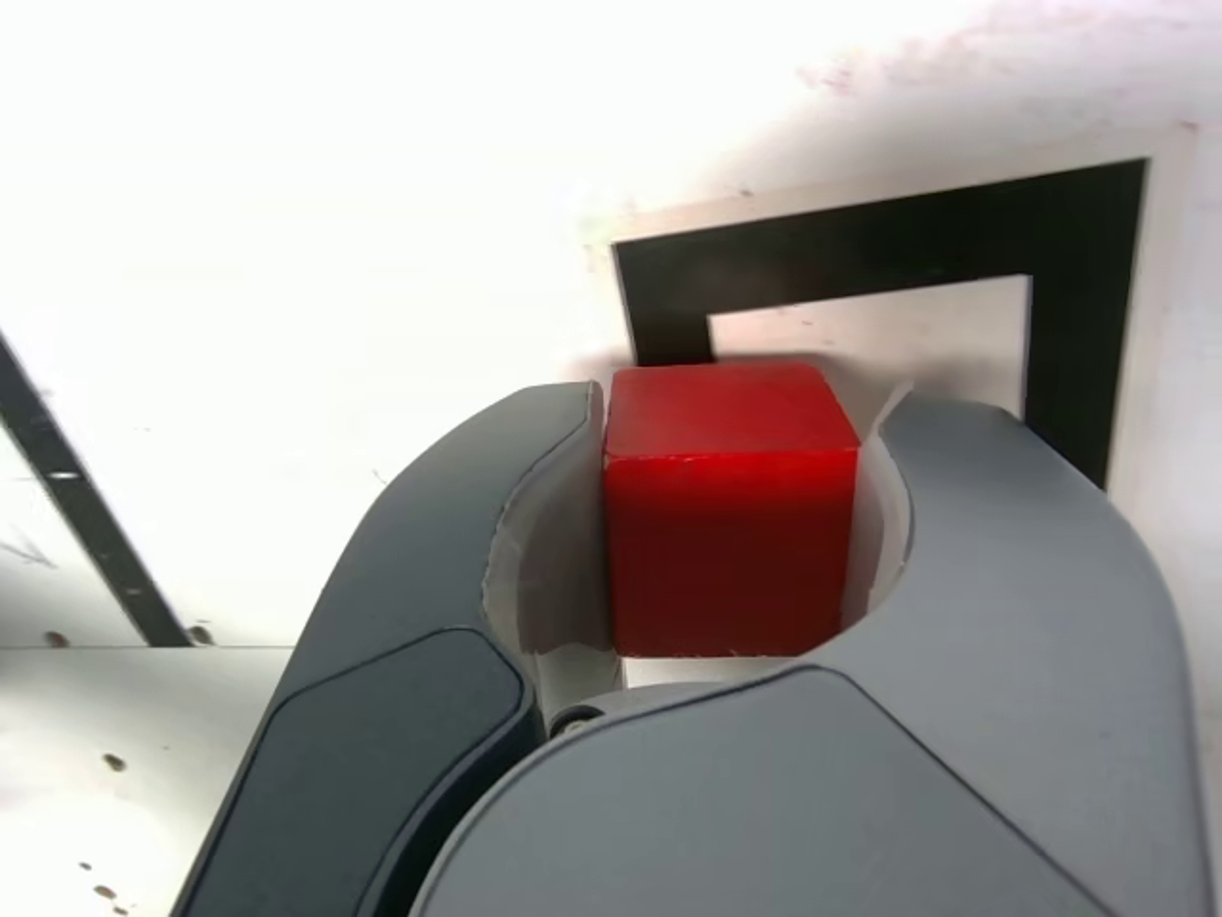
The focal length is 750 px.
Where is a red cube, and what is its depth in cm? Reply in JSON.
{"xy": [732, 457], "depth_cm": 11.1}
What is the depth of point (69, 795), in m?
0.318
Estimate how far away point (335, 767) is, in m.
0.064
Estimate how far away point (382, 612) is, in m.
0.079
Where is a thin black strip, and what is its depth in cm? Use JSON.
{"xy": [27, 419], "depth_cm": 21.2}
